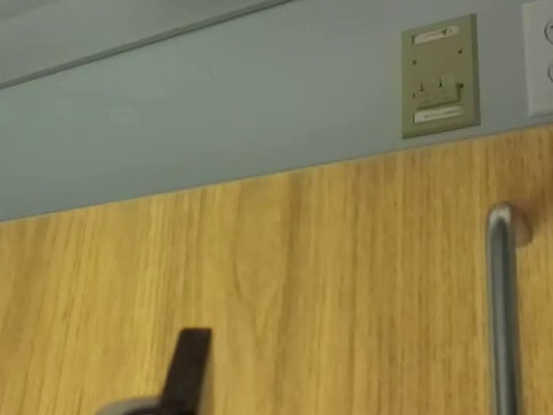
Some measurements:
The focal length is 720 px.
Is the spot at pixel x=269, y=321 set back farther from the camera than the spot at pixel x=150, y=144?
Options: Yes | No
No
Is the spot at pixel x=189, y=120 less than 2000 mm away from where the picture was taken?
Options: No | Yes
Yes
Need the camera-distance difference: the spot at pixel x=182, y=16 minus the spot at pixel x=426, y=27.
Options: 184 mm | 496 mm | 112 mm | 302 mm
184 mm
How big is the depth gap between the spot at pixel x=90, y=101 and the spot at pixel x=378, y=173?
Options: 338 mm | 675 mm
675 mm
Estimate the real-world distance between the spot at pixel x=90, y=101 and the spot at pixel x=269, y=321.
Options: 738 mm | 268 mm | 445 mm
738 mm
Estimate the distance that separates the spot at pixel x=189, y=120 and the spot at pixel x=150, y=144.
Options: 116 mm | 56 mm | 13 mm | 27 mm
56 mm
